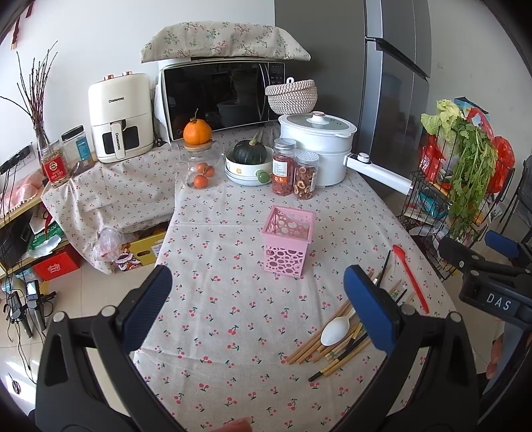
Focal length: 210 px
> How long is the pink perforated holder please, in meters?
about 0.118 m
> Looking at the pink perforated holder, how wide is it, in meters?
about 0.070 m
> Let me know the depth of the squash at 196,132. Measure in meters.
about 0.503 m
